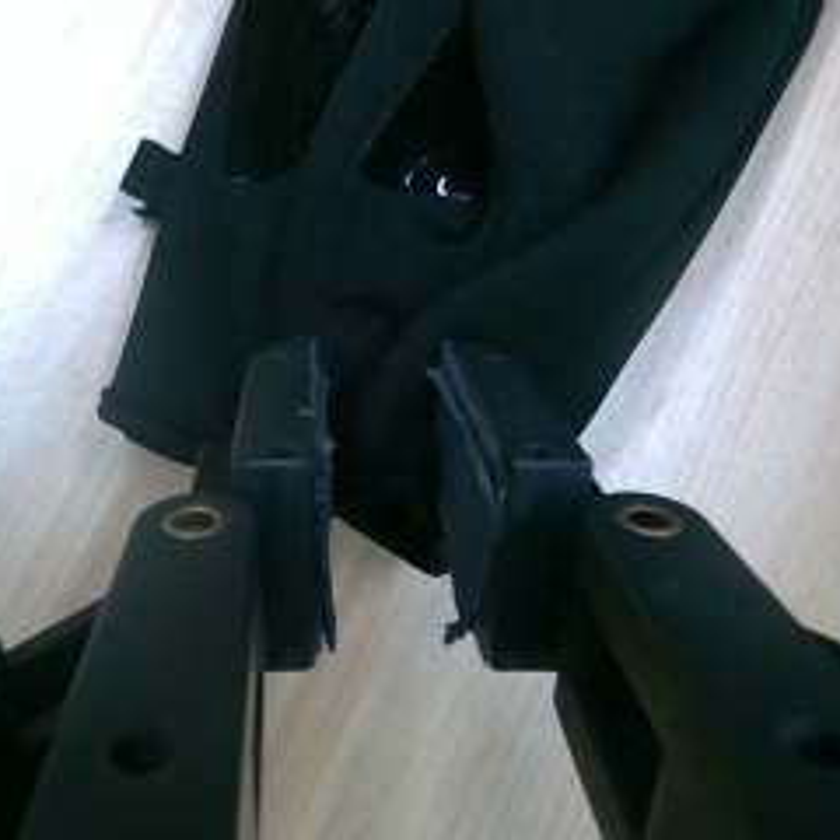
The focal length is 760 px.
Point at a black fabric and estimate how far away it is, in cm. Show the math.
Position in the image: (512, 250)
Edge pixels: (205, 102), (660, 303)
Size in the image = sqrt((660 - 205)**2 + (303 - 102)**2) = 497 px
Actual size ~ 8.3 cm
Distance = focal length * actual size / size in the image = 760 * 8.3 / 497 = 12.7 cm
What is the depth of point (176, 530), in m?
0.075
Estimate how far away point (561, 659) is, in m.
0.084
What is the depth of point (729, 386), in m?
0.146
